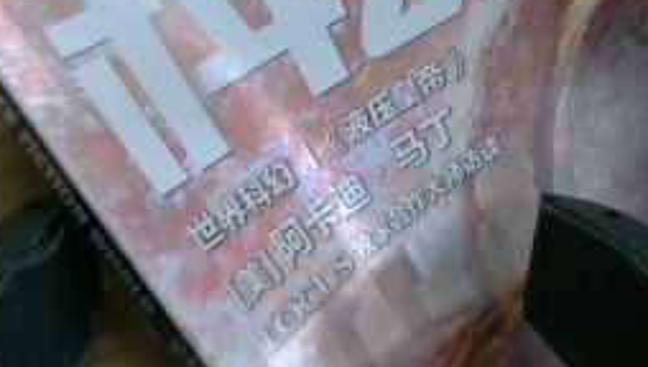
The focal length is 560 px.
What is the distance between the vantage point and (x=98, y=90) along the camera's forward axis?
68 mm

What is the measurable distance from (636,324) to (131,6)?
0.077m

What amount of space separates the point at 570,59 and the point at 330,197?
51 mm

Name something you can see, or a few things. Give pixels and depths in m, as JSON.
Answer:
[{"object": "magazine", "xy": [228, 75], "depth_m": 0.077}]

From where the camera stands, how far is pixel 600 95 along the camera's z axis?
10.5 cm

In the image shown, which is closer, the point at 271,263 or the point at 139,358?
the point at 271,263

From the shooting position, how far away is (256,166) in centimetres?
7.8

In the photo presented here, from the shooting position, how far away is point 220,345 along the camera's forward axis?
0.071 meters

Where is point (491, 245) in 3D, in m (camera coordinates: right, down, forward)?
(0.028, 0.011, 0.097)

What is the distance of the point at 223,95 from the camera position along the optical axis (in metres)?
0.076

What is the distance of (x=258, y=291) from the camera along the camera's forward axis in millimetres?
76

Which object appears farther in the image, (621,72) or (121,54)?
(621,72)

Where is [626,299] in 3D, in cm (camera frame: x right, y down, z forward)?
(3.8, 1.5, 7.6)

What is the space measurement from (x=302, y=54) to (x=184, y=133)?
0.022m

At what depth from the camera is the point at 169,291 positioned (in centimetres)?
6.9

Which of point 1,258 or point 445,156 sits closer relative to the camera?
point 1,258

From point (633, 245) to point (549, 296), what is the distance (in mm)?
18

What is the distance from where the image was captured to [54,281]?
2.76 inches
